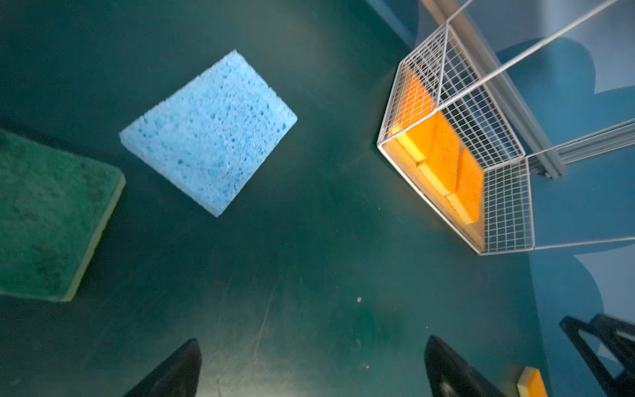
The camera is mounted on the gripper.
Question: What's the depth to point 67,137?
a: 8.5 centimetres
b: 13.2 centimetres
Answer: b

Question: What's the length of the vector from point 398,86 to point 67,137?
a: 99.9 centimetres
b: 164.1 centimetres
c: 60.8 centimetres
d: 37.0 centimetres
Answer: d

Question: Is point 425,356 nearer to the camera than point 102,191, or the other way round?
a: point 102,191
b: point 425,356
Answer: b

Question: Camera distance of point 566,86?
a: 70.6 centimetres
b: 45.7 centimetres
Answer: b

Question: Now find how far point 102,191 is from point 494,307.
a: 55.5 centimetres
b: 119.0 centimetres
Answer: a

Question: the depth at point 398,86?
a: 33.9 centimetres
b: 50.3 centimetres
Answer: a

Question: Would point 87,85 be farther from the viewpoint than point 494,307?
a: No
b: Yes
Answer: a

